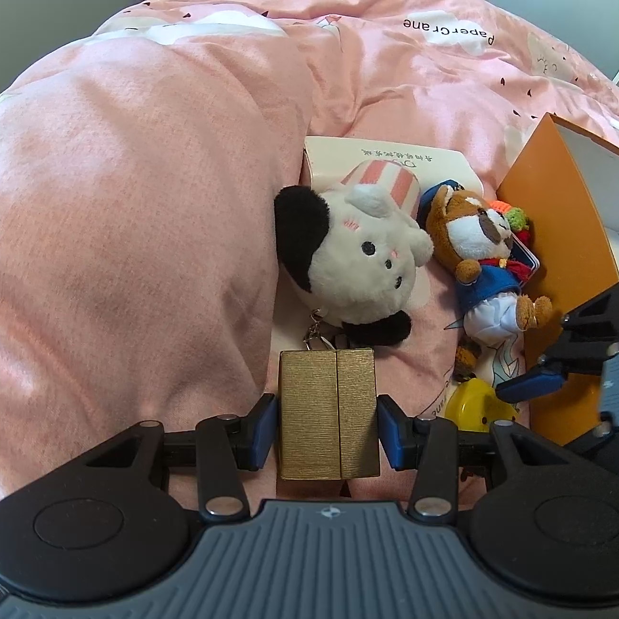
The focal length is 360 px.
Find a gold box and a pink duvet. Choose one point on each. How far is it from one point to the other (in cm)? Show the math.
Gold box: at (327, 390), depth ≈ 14.6 cm
Pink duvet: at (113, 274), depth ≈ 9.2 cm
Gap across the image ≈ 7.7 cm
Depth gap = 14.6 − 9.2 = 5.4 cm
Straight-line distance = √(gap across the image² + depth gap²) = √(7.7² + 5.4²) = 9.4 cm
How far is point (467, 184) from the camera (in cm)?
27.6
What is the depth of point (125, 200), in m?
0.10
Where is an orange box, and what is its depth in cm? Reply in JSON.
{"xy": [573, 181], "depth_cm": 21.0}
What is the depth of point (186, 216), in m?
0.12
